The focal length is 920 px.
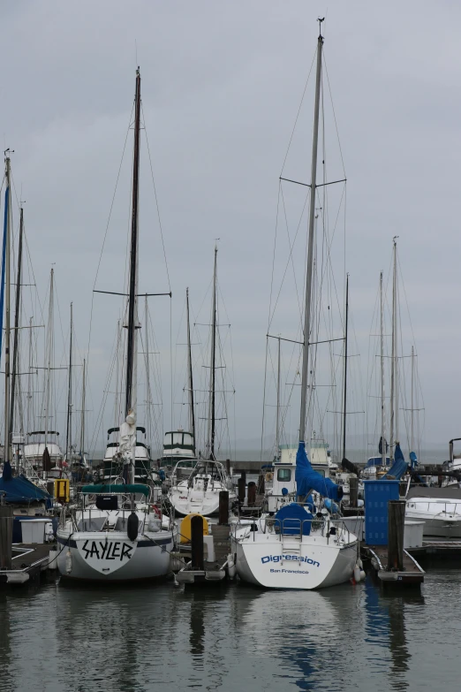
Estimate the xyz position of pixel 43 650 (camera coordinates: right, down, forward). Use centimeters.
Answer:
(-325, 530, 1593)

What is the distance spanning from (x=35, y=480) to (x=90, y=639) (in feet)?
73.4

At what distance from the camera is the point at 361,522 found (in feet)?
91.4

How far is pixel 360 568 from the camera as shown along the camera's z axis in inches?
885

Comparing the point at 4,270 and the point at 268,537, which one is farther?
the point at 4,270

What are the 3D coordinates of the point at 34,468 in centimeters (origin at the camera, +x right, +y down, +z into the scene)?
(-1000, 627, 4681)

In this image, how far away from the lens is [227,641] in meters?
16.7

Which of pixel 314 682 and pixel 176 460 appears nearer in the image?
pixel 314 682

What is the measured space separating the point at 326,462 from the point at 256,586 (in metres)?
18.1

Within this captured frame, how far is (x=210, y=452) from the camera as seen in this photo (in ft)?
157

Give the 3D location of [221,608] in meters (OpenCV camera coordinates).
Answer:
(-0.20, 5.61, 19.59)

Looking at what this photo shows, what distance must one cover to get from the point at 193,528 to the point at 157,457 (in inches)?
1584

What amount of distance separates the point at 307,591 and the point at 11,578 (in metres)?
6.69

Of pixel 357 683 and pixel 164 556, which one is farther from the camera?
pixel 164 556

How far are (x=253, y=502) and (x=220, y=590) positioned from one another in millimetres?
20639

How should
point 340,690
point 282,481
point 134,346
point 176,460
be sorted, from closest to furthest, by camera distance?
1. point 340,690
2. point 134,346
3. point 282,481
4. point 176,460

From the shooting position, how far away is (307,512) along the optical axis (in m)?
22.0

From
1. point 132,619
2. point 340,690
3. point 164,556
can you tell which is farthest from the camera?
point 164,556

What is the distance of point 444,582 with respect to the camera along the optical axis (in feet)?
77.9

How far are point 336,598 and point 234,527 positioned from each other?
176 inches

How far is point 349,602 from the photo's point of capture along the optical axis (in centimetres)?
2000

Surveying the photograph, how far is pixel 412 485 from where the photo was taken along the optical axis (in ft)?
140

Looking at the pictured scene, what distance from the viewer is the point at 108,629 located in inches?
686
